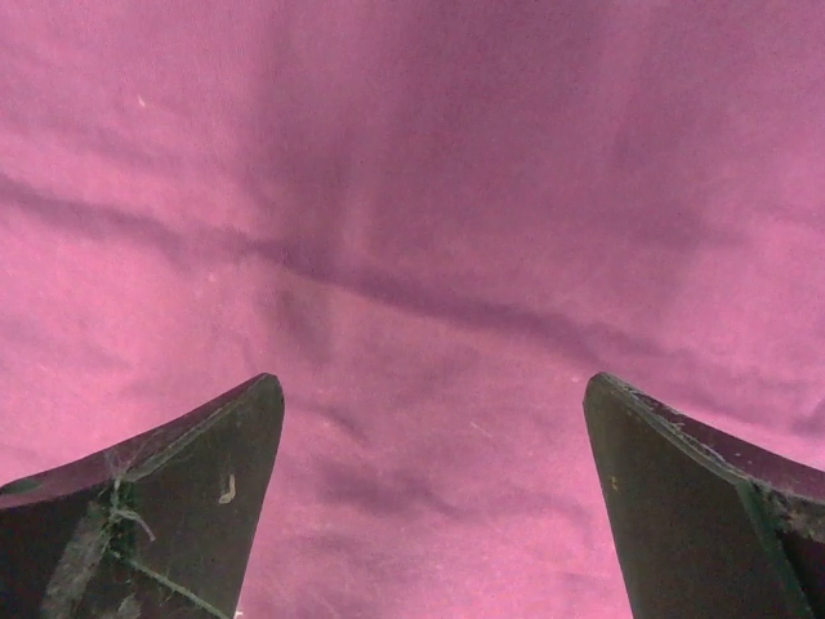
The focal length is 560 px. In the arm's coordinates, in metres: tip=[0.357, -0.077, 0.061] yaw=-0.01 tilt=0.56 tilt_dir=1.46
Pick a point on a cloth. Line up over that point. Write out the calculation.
Cloth: at (428, 205)
Spot straight below the gripper: (424, 313)
Offset right in the image ≈ 0.003 m
Offset up in the image ≈ 0.039 m
Image right, in the arm's axes = (cos(yaw), sin(yaw)) = (cos(-0.01), sin(-0.01)) = (1.000, -0.010)
Image up, in the arm's axes = (-sin(yaw), cos(yaw)) = (0.010, 1.000)
Move = offset right × image right + offset up × image up = 0.003 × (1.000, -0.010) + 0.039 × (0.010, 1.000) = (0.003, 0.039) m
Target = tip + move = (0.357, -0.077) + (0.003, 0.039) = (0.360, -0.038) m
Distance to move = √(0.003² + 0.039²) = 0.039 m
Lined up before the move (within 0.02 m)? 0.039 ≥ 0.02, so no
